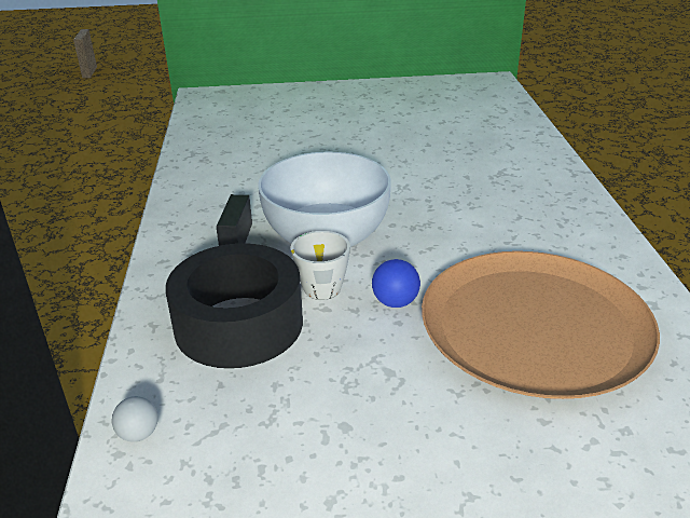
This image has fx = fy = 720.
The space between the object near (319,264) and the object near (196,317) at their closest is 0.005 meters.
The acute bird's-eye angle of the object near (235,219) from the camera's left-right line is 85 deg.
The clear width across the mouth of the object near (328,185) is 0.127 meters.
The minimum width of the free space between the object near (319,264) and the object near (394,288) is 0.025 meters.
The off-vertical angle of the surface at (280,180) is 9 deg.
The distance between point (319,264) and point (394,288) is 0.067 meters.
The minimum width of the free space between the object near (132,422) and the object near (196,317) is 0.065 meters.
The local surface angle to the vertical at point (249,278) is 0 deg.
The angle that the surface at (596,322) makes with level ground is 0 deg.
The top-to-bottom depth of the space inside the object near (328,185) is 0.052 meters.
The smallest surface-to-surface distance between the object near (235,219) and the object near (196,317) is 0.049 meters.
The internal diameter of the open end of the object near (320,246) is 0.048 meters.
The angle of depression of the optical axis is 34 deg.
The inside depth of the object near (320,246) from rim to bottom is 0.044 meters.
